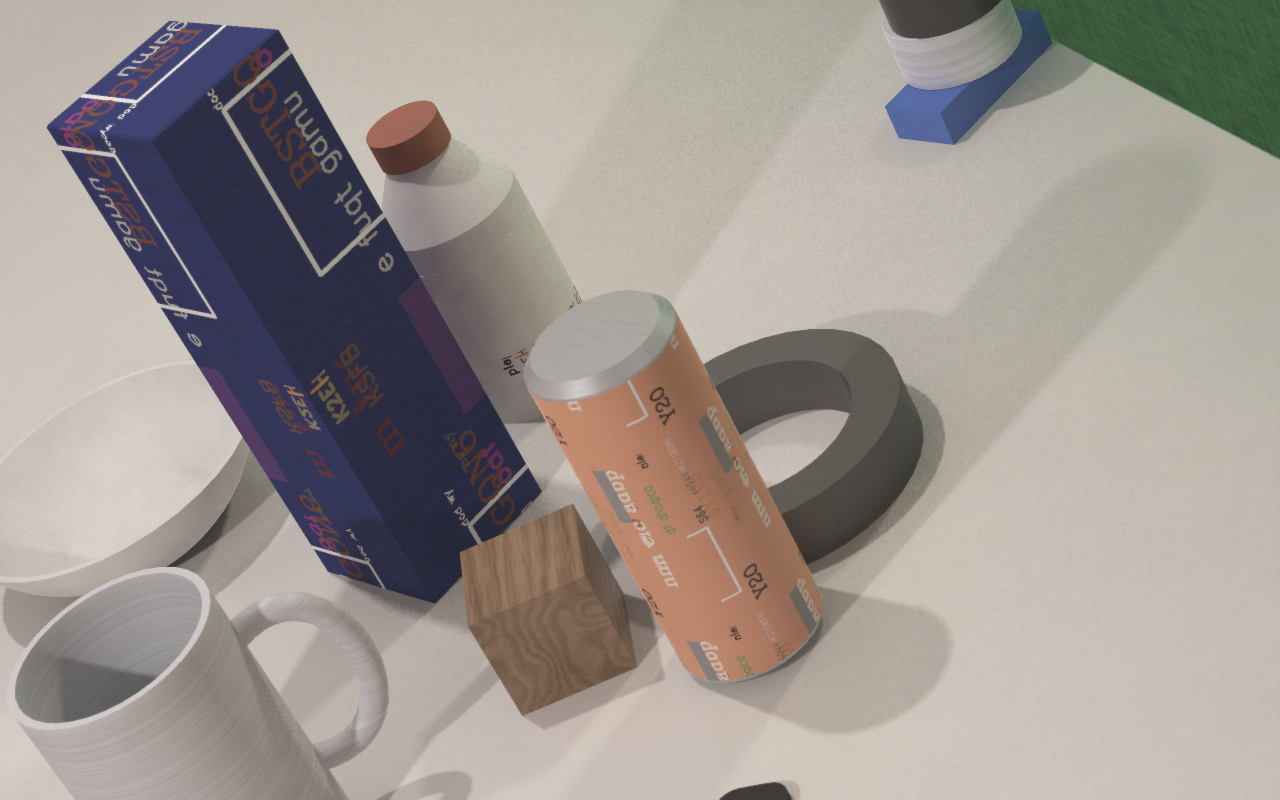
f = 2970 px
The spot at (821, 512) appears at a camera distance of 40.2 inches.
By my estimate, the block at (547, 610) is 39.7 inches from the camera.
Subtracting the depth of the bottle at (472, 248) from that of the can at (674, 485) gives -7.5 inches.
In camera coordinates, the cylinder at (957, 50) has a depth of 47.2 inches.
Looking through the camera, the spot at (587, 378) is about 36.4 inches away.
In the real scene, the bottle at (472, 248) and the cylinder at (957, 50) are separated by 8.6 inches, point to point.
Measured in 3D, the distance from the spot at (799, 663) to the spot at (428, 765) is 5.5 inches.
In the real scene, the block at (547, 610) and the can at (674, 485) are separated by 3.5 inches, point to point.
